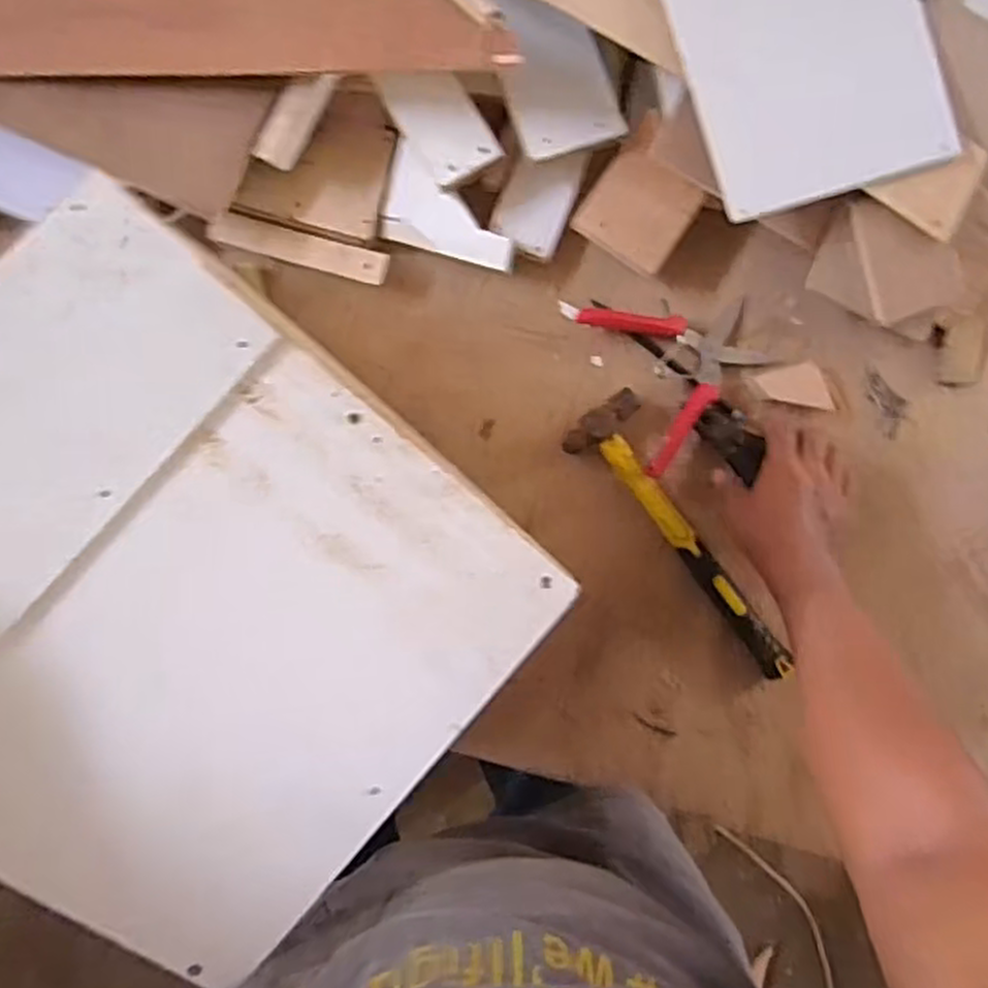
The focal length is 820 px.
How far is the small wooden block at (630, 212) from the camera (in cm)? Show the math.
Opposite edges: (668, 167), (609, 255)
Actual size parallel to the image plane ≈ 9.0 cm
Size in the image = √((668 − 609)² + (255 − 167)²) = 106 px
Distance from the camera = focal length × actual size ÷ size in the image = 820 × 9.0 ÷ 106 = 69.6 cm
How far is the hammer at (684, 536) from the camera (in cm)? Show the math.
Opposite edges: (604, 401), (772, 681)
Actual size parallel to the image plane ≈ 28.5 cm
Size in the image = √((772 − 604)² + (681 − 401)²) = 327 px
Distance from the camera = focal length × actual size ÷ size in the image = 820 × 28.5 ÷ 327 = 71.5 cm
